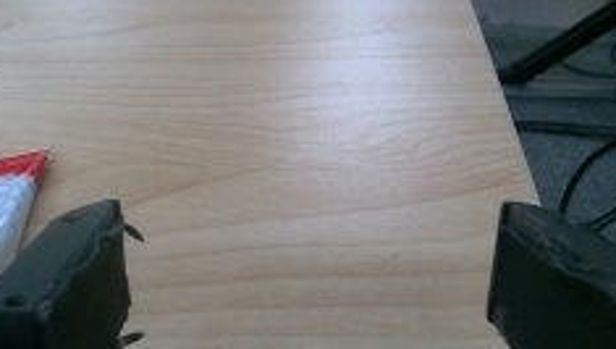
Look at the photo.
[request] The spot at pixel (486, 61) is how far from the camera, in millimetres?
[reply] I'd say 234 millimetres.
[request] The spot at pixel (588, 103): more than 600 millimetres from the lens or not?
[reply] yes
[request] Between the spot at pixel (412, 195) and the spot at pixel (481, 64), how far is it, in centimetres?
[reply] 8.3 centimetres or so.
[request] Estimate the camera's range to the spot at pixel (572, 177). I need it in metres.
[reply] 1.086 metres, roughly.
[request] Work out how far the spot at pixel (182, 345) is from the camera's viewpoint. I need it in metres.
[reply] Its depth is about 0.137 metres.
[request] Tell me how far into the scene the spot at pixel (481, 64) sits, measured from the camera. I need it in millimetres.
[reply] That's 233 millimetres.
